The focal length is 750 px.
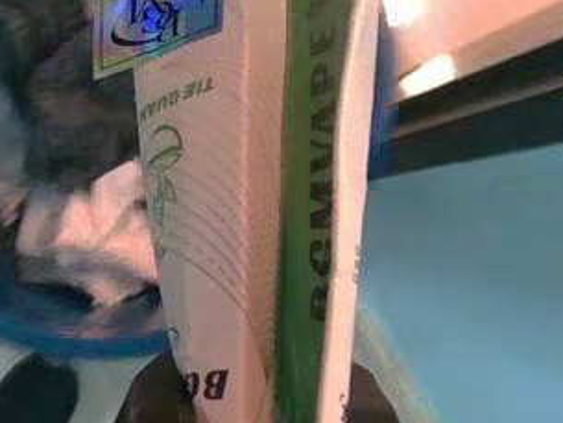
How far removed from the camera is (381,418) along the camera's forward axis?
0.079 meters

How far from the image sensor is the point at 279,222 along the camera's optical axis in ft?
0.258

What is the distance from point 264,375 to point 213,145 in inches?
1.08

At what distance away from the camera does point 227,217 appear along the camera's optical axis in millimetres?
81

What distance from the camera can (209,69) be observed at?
9.3 cm

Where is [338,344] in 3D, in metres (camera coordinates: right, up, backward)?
(0.005, -0.012, -0.067)

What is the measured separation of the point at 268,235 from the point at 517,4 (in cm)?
75.3

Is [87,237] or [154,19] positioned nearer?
[154,19]

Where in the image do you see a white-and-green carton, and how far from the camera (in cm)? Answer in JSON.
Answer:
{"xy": [246, 150], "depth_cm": 8.4}

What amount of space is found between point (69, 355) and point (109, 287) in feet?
0.321

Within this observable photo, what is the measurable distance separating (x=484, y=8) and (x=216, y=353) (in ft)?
2.433

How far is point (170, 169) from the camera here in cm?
9.0

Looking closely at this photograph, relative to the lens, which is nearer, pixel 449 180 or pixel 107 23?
pixel 107 23

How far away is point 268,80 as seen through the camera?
0.088 meters

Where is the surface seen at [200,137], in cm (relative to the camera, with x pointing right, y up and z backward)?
(-1.0, 0.8, -8.8)

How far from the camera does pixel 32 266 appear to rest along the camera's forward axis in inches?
17.64

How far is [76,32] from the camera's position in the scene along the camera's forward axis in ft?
1.451

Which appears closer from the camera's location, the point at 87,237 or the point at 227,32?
the point at 227,32
